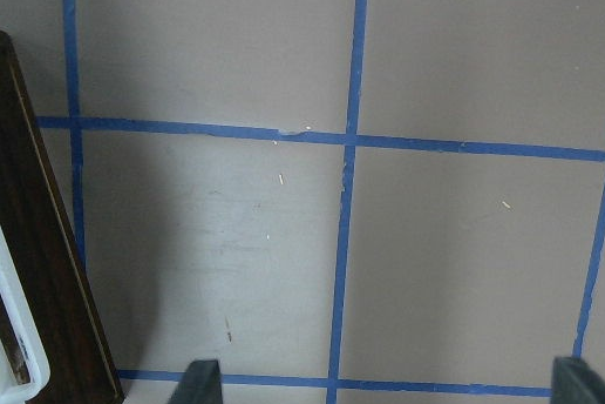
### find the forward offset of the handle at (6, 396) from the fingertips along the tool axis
16.7 centimeters

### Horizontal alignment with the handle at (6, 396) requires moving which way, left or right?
left

